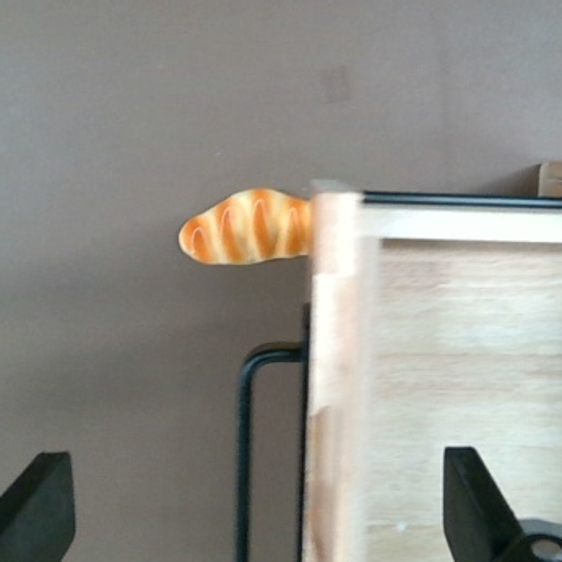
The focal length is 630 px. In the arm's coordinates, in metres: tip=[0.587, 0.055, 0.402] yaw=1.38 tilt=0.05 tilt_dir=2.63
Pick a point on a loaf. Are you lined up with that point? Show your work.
Loaf: at (244, 226)
Where the gripper would land: (276, 240)
Offset right in the image ≈ -0.027 m
Offset up in the image ≈ 0.012 m
Image right, in the arm's axes = (cos(yaw), sin(yaw)) = (cos(1.38), sin(1.38)) = (0.190, 0.982)
Image up, in the arm's axes = (-sin(yaw), cos(yaw)) = (-0.982, 0.190)
Move = offset right * image right + offset up * image up = -0.027 * (0.190, 0.982) + 0.012 * (-0.982, 0.190) = (-0.017, -0.024) m
Goal = tip + move = (0.587, 0.055) + (-0.017, -0.024) = (0.570, 0.031) m
Distance to move = sqrt((-0.017)^2 + (-0.024)^2) = 0.029 m
Lined up (within 0.02 m)? 0.029 >= 0.02, so no
